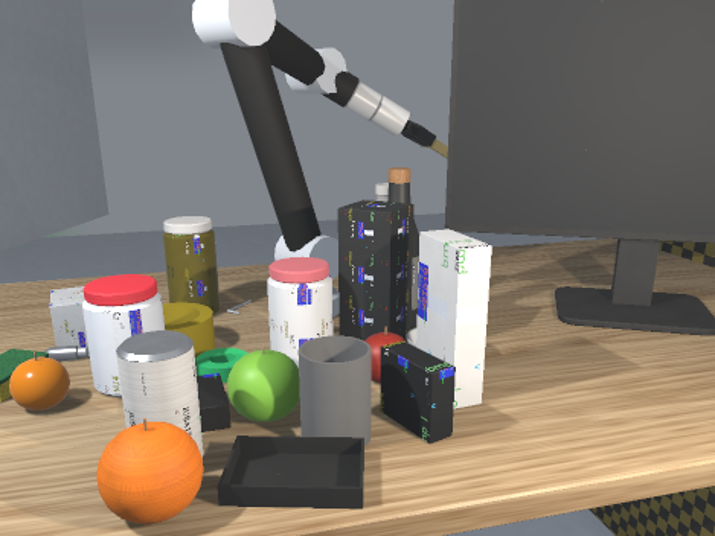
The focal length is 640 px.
Comparing how far the point at (169, 503) and the jar seen at (299, 303) are from the camera, the farther is the jar seen at (299, 303).
Comparing how far the point at (709, 51) and the box seen at (455, 306) are from the camera, the farther is the point at (709, 51).
Comparing how far the point at (586, 102) and the point at (96, 282) are from the camera, the farther is the point at (586, 102).
Comparing how far the point at (602, 244) and the point at (395, 245) are from the camera, the farther is the point at (602, 244).
The point at (150, 445) has a depth from the camera of 48.3cm.
